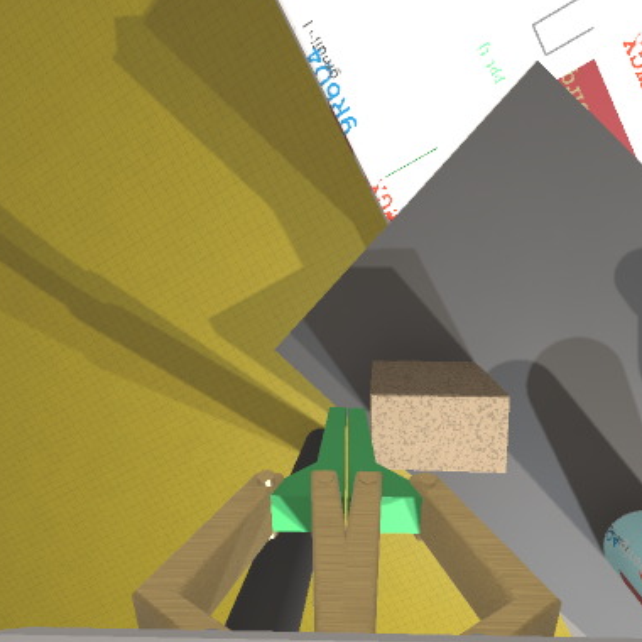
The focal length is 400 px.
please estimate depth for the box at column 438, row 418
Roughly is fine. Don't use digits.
twenty centimetres
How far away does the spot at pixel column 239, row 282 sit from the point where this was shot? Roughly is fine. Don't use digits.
ninety-seven centimetres
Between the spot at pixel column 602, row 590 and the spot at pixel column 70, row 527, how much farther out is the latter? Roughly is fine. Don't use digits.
eighty-six centimetres
